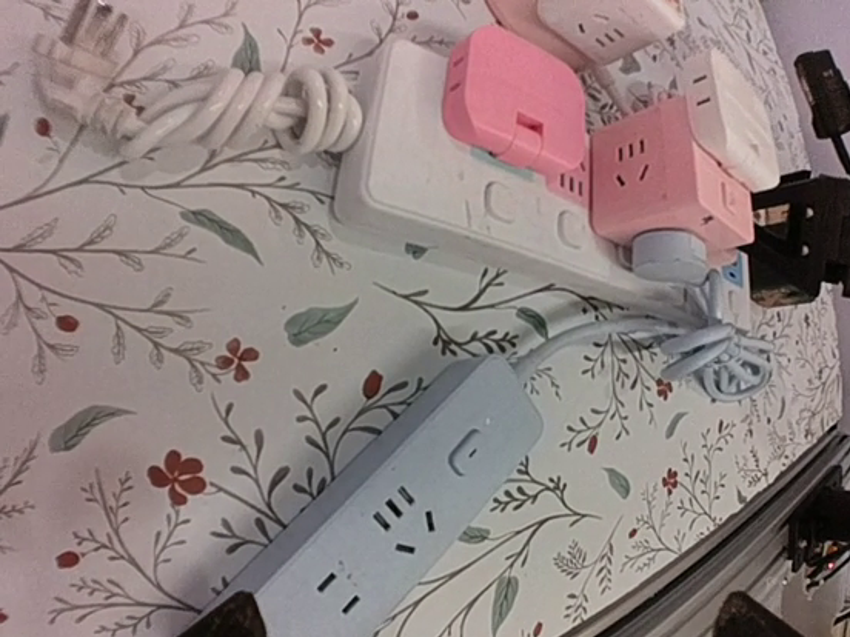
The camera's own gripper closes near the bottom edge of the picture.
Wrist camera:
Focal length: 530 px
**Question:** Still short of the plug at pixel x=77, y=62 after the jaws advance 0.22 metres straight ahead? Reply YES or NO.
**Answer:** NO

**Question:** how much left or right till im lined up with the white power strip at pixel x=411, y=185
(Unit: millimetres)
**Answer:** left by 29 millimetres

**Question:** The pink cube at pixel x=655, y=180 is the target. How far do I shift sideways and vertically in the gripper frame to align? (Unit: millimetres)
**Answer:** right by 73 millimetres; up by 69 millimetres

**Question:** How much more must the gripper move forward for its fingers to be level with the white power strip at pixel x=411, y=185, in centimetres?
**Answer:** 13.0 centimetres

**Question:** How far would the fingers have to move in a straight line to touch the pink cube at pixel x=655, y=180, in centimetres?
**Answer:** 19.5 centimetres

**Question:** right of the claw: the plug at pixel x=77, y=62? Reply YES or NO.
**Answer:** NO

